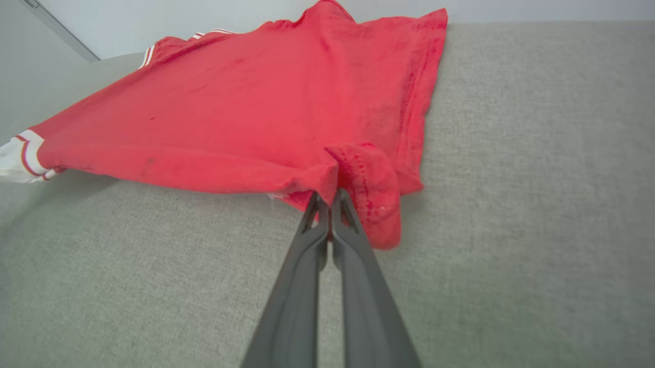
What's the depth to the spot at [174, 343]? About 14.9 centimeters
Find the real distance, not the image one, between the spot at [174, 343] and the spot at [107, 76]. About 46.3 centimeters
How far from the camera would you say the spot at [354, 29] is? About 27.7 centimeters
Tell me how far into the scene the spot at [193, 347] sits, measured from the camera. About 14.5 centimeters
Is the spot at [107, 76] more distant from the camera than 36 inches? No
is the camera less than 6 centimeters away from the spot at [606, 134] No
